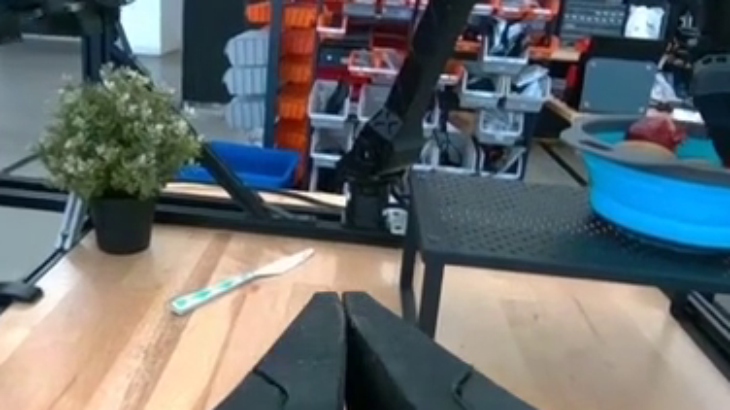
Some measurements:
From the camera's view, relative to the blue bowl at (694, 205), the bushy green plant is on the left.
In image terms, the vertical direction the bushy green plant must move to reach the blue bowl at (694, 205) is down.
